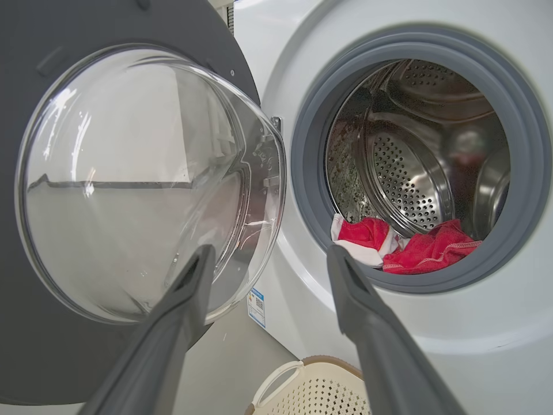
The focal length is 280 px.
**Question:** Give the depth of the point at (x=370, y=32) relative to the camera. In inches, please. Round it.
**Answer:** 14 in

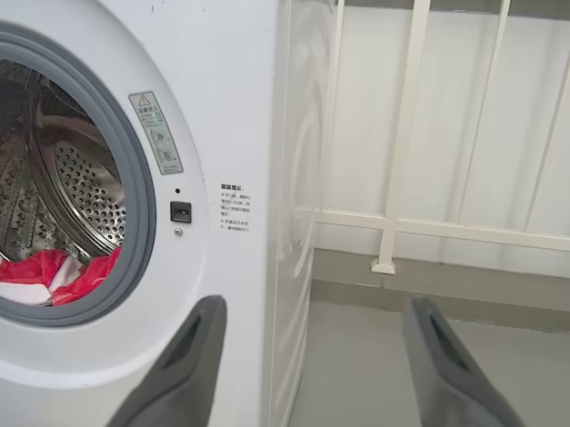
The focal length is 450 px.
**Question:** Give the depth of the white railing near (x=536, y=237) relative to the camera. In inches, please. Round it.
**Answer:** 52 in

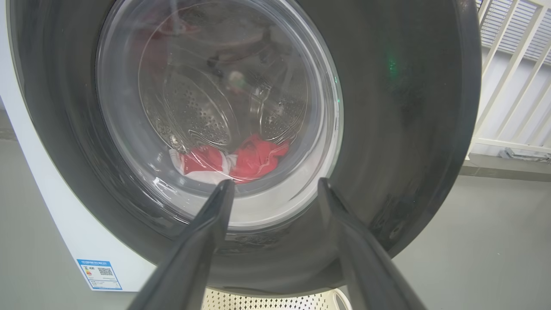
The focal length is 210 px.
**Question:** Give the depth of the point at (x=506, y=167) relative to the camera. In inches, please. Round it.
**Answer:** 55 in

